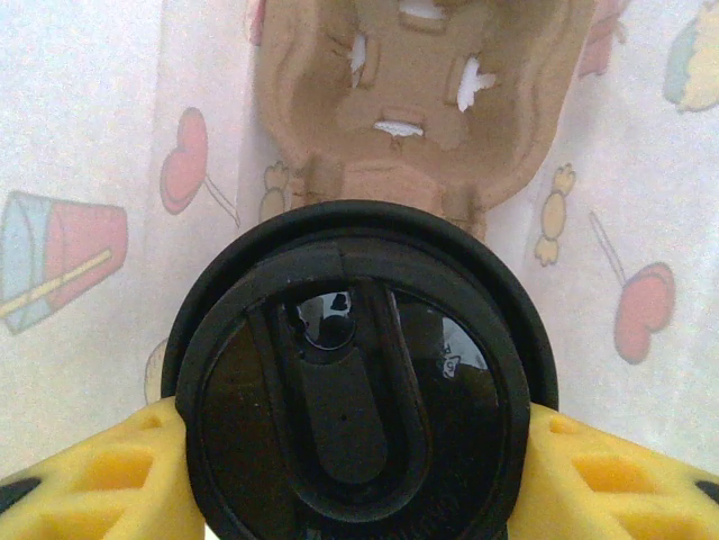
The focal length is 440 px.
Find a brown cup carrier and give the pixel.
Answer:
[421, 101]

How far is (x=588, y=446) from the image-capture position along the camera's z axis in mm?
73

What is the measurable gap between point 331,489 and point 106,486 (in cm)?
3.6

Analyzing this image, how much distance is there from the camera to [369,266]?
74mm

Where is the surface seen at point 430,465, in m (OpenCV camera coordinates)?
(0.012, 0.035, 0.077)

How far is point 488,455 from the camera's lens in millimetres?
77

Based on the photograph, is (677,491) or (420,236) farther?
(420,236)

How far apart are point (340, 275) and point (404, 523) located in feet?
0.149

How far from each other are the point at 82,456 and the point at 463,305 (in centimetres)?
6.6

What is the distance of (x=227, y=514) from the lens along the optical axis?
80 millimetres

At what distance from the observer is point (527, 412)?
0.077 meters

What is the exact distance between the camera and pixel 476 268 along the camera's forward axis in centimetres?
9.0

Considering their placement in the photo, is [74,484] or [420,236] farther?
[420,236]

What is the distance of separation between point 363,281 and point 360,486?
3.7 centimetres

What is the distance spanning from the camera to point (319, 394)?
7.7 cm

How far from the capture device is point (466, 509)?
0.254 feet

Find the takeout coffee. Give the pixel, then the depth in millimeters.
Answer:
(354, 383), 76 millimeters

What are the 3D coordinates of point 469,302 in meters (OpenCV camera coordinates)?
(0.018, 0.006, 0.075)
